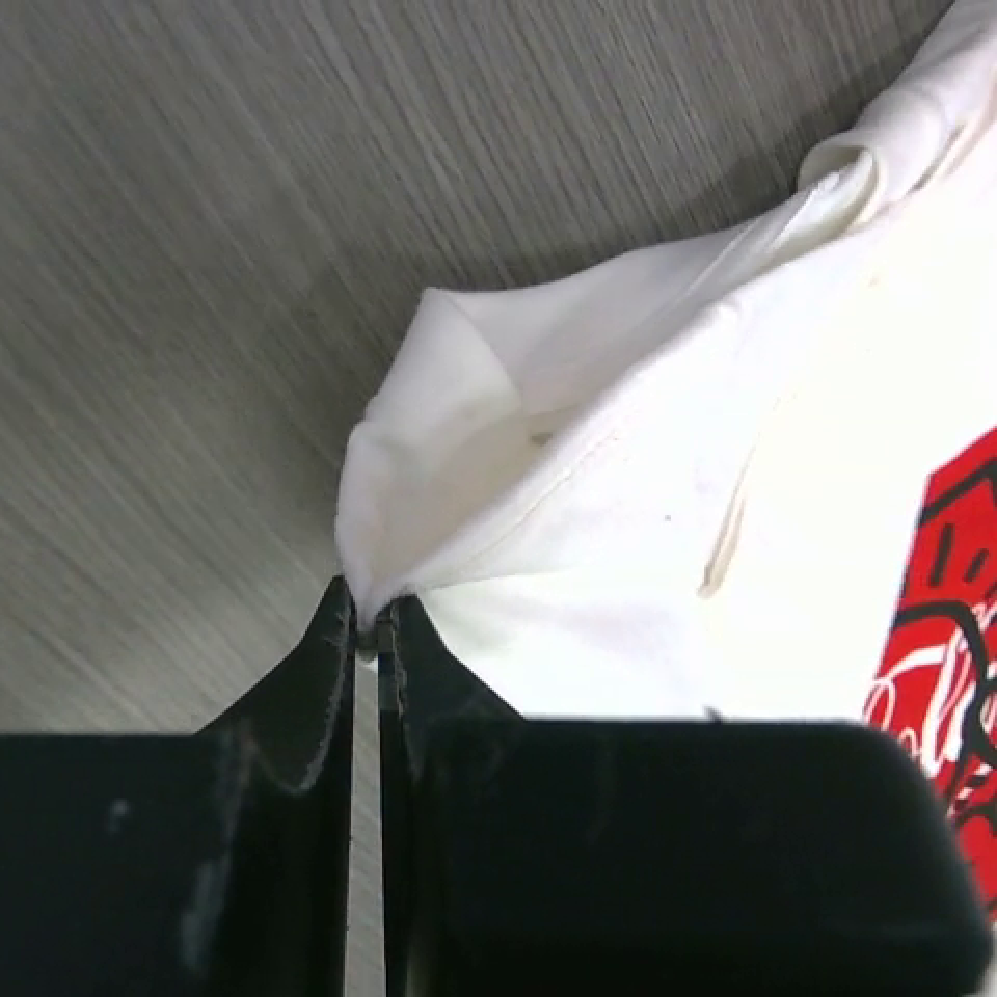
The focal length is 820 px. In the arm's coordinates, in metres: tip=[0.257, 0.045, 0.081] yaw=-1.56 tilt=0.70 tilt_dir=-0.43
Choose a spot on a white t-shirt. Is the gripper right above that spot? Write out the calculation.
White t-shirt: at (730, 472)
Going straight down, the gripper lands at: (287, 510)
Error right in the picture ~ 0.129 m
Error up in the picture ~ 0.004 m
Picture right, in the arm's axes = (cos(yaw), sin(yaw)) = (cos(-1.56), sin(-1.56)) = (0.011, -1.000)
Picture up, in the arm's axes = (-sin(yaw), cos(yaw)) = (1.000, 0.011)
Move = error right * picture right + error up * picture up = 0.129 * (0.011, -1.000) + 0.004 * (1.000, 0.011) = (0.005, -0.129) m
New position = tip + move = (0.257, 0.045) + (0.005, -0.129) = (0.262, -0.084) m
Distance to move = sqrt(0.005**2 + (-0.129)**2) = 0.129 m
Lined up (within 0.02 m)? 0.129 >= 0.02, so no
